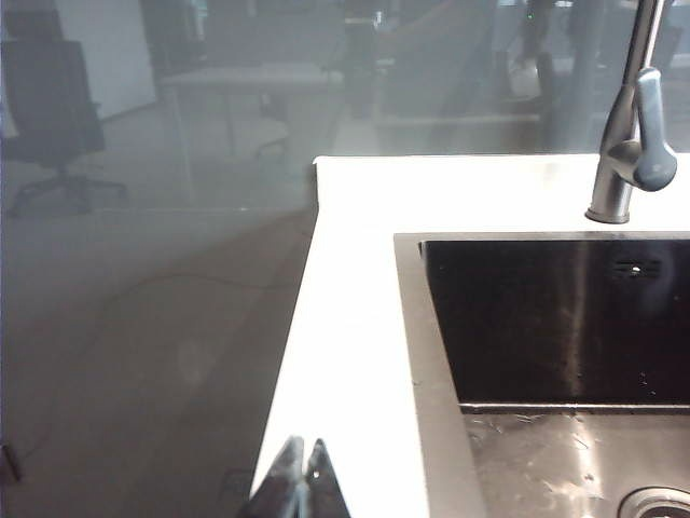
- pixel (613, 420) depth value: 54.0 centimetres.
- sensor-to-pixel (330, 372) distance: 30.0 centimetres.
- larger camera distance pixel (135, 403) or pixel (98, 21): Pixel (135, 403).
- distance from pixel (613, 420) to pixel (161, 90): 63.0 centimetres.
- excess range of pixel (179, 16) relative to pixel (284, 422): 27.8 centimetres.
